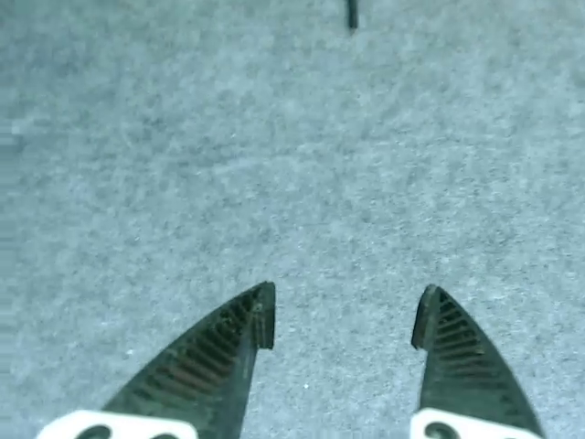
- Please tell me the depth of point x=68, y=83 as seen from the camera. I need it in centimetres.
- 19 cm
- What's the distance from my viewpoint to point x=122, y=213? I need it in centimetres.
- 20 cm
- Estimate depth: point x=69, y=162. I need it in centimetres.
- 20 cm
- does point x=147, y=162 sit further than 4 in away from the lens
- Yep
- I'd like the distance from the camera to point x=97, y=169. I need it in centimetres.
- 20 cm
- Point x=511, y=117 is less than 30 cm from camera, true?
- Yep
